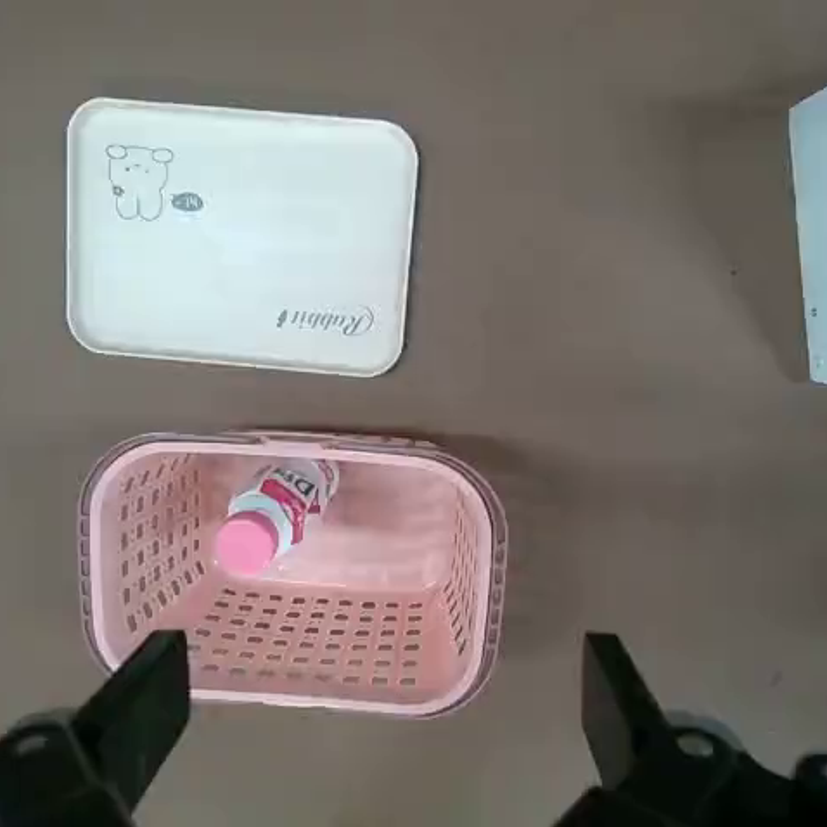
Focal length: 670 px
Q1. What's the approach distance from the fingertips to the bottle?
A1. About 32.9 cm along the axis.

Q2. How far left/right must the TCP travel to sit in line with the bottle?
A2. Probably 9.6 cm to the left.

